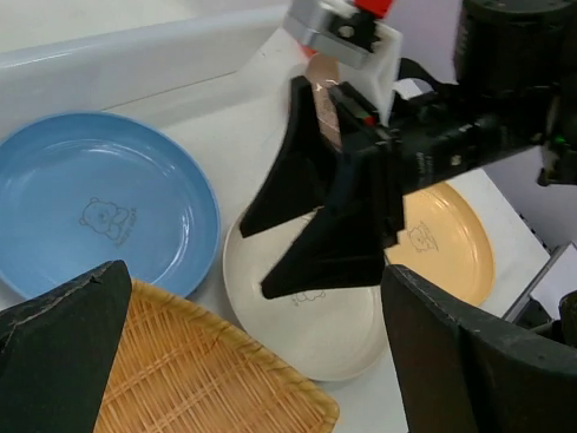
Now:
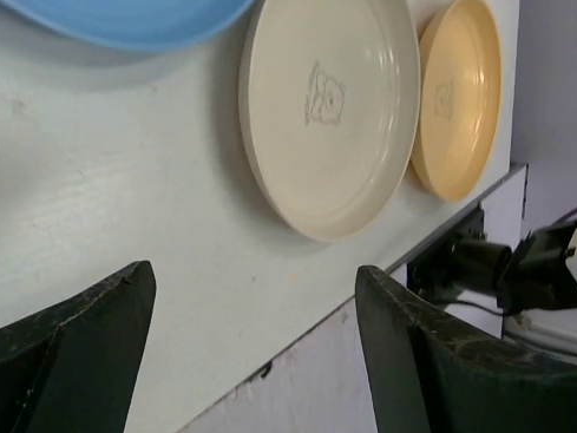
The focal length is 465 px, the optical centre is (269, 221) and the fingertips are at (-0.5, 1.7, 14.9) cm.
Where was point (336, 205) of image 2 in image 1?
[355, 349]
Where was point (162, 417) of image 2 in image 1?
out of view
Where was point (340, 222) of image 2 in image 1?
[362, 359]
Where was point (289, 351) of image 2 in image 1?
out of view
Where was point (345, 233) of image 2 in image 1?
[365, 365]
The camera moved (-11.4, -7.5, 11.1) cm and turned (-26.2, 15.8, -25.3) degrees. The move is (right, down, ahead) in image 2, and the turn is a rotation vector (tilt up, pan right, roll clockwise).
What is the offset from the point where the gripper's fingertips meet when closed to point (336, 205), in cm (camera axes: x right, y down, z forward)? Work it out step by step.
In image 1: (355, 349)
Lens distortion: small
Without the rotation = (355, 349) rotated by (26.2, -15.8, 25.3) degrees = (212, 133)
Parallax in x = 212 - 336 = -124 px
Pixels from centre = 212 - 269 = -57 px
Depth = (focal length * move right - pixels from centre * move ahead) / parallax = (465 * (-11.4) - (-57) * 11.1) / (-124) = (-5301 - (-632.7)) / (-124) = -4668.3 / (-124) = 37.6 cm
Right of the camera = (x - centre x) * depth / focal length = (336 - 269) * 37.6 / 465 = 5.4 cm
Down from the camera = (y - centre y) * depth / focal length = (205 - 221) * 37.6 / 465 = -1.3 cm
From the fingertips = (right, down, depth) - fingertips = (5.4, -1.3, 37.6) - (-0.5, 1.7, 14.9) = (5.9, -3.0, 22.7) cm
Is that point where the fingertips would close? no
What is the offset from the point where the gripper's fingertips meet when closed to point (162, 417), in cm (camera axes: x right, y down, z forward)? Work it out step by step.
In image 1: out of view, so can't triangulate
Estimated depth ~ 27.4 cm
Right of the camera = (x - centre x) * depth / focal length = (162 - 269) * 27.4 / 465 = -6.3 cm
Down from the camera = (y - centre y) * depth / focal length = (417 - 221) * 27.4 / 465 = 11.5 cm
From the fingertips = (right, down, depth) - fingertips = (-6.3, 11.5, 27.4) - (-0.5, 1.7, 14.9) = (-5.8, 9.8, 12.5) cm
Is that point where the fingertips would close? no
